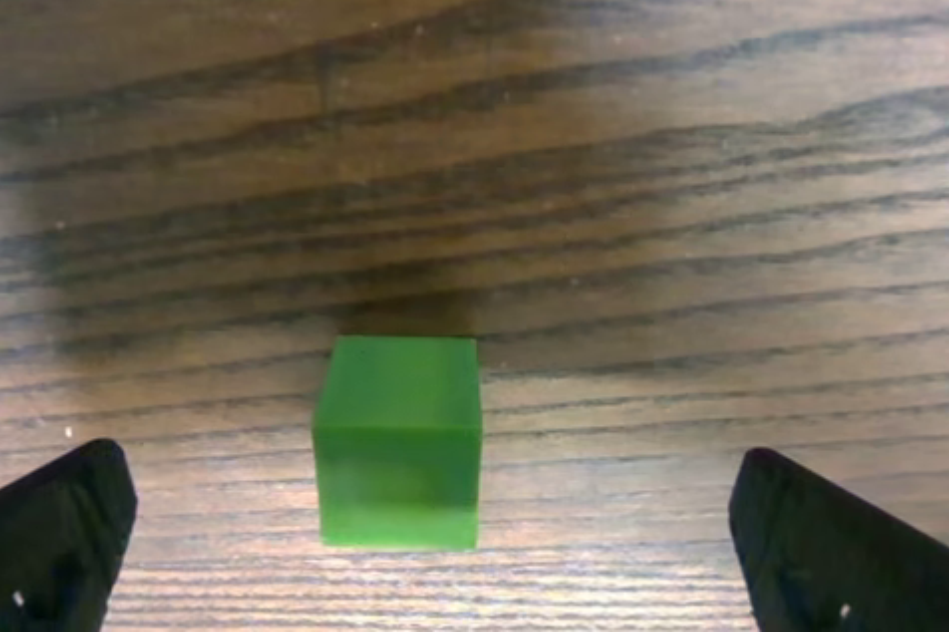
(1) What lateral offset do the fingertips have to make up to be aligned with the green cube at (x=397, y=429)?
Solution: Left by 5 mm
